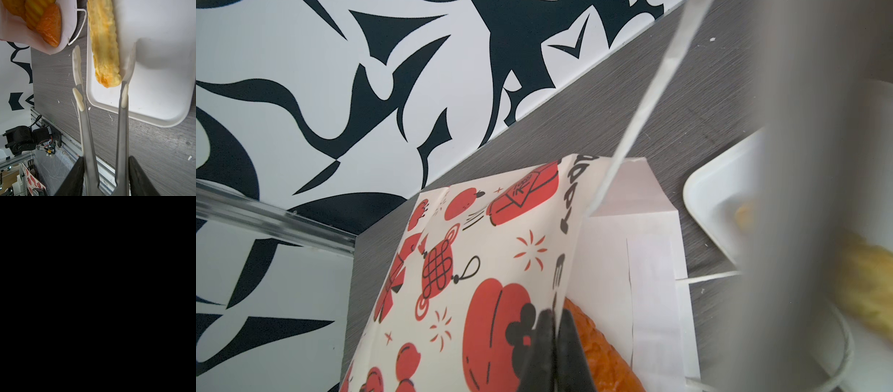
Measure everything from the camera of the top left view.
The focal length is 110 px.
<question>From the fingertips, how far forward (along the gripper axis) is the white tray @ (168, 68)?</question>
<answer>10.7 centimeters from the fingertips.</answer>
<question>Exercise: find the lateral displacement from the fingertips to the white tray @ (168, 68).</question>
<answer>Something like 9.7 centimeters right.</answer>
